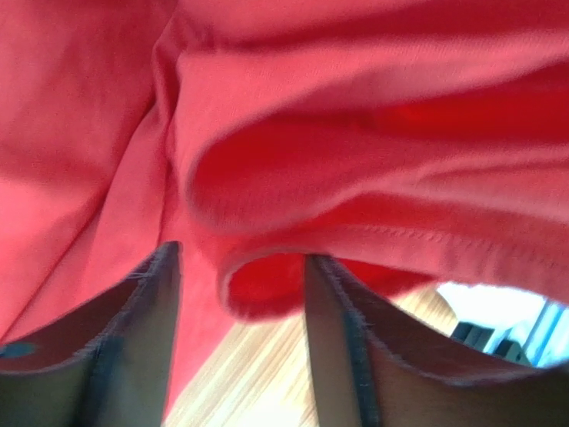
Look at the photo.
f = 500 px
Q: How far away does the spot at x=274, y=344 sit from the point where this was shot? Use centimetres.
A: 28.1 centimetres
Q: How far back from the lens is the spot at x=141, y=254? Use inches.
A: 7.9 inches
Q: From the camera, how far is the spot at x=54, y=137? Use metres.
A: 0.187 metres
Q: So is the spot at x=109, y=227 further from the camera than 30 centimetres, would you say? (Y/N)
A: N
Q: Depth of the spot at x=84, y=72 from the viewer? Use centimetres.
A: 19.5 centimetres
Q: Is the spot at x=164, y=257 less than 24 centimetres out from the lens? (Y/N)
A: Y
